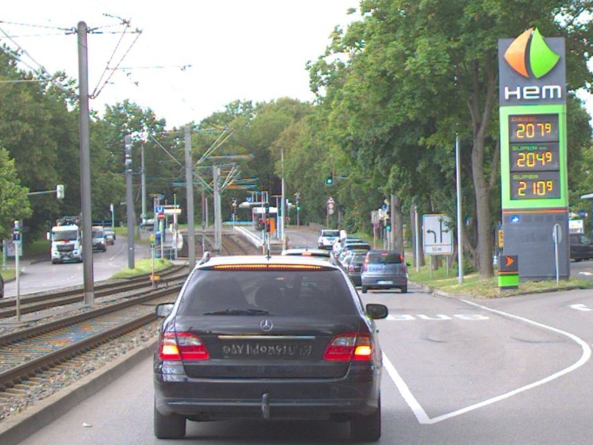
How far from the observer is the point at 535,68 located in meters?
72.0

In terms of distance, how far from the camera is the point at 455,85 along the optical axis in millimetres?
74468

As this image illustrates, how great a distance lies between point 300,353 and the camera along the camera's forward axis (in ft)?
55.5

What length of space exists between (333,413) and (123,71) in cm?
4435

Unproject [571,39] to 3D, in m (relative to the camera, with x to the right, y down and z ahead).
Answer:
(8.54, -5.62, 72.05)

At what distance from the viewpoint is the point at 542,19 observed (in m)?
74.8

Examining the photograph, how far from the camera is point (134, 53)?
199ft

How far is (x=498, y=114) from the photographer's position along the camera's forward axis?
252 feet

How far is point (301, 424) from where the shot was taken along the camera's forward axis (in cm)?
1711

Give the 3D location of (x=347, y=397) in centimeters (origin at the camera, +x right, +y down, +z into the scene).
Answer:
(37, 127, 1686)

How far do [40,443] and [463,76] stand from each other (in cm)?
5959

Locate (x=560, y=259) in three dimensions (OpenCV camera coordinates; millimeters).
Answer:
(8188, 1140, 71720)

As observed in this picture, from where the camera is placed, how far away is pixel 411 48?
73.8 m

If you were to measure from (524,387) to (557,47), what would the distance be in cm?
4728

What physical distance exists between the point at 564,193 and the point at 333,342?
2191 inches

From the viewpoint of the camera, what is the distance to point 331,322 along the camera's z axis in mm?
16911
